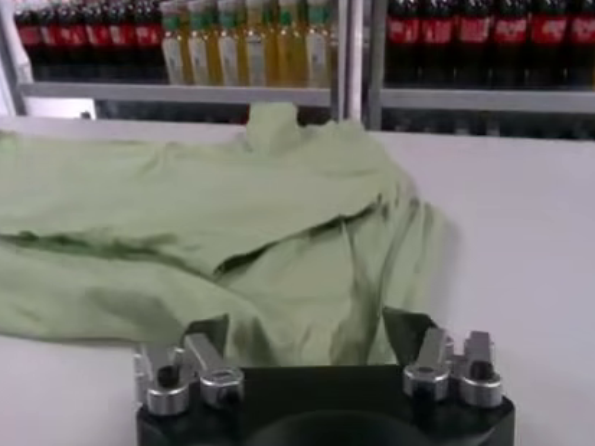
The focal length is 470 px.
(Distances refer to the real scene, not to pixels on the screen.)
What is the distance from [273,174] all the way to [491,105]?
0.715 meters

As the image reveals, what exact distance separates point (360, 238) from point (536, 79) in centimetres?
83.1

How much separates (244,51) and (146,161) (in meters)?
0.694

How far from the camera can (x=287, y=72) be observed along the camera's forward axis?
3.630 feet

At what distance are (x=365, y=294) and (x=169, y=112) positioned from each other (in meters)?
1.264

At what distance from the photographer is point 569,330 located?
0.257 m

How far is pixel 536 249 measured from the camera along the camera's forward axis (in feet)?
1.077

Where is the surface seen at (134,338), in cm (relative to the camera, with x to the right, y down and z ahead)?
(-9.5, 6.7, 27.5)

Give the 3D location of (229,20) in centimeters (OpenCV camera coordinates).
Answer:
(-15.8, -47.2, 109.0)

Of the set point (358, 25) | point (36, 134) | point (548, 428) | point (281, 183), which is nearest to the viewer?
point (548, 428)

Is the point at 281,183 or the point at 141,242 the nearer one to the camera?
the point at 141,242

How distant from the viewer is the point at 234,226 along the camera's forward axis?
36.8cm

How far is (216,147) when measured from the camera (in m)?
0.527

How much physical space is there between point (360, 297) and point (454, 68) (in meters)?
0.870

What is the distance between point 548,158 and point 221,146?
34.3 centimetres

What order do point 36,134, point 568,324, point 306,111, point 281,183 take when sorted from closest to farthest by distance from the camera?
point 568,324, point 281,183, point 36,134, point 306,111

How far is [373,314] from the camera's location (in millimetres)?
279

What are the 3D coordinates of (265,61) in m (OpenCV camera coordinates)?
(-0.075, -0.380, 1.101)

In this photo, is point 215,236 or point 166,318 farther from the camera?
point 215,236

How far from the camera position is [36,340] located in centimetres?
27.9

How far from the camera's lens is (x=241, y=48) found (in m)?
1.103

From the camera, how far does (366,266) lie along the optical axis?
31.8cm

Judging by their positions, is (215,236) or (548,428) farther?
(215,236)
